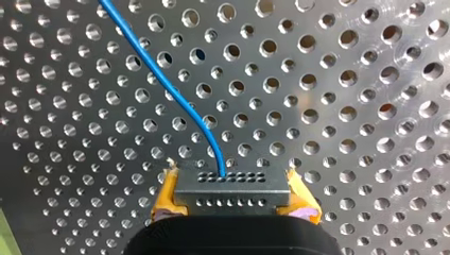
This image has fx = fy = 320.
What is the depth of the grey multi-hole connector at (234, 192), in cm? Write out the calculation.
Physical size ≈ 4.0 cm
Opposite edges: (174, 192), (289, 192)
Size in pixels = 289 - 174 = 115 px
Depth = focal length · physical size / size in pixels = 320 · 4.0 / 115 = 11.1 cm
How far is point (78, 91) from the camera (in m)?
0.207
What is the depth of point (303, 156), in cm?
19.5
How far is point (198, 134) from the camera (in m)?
0.205
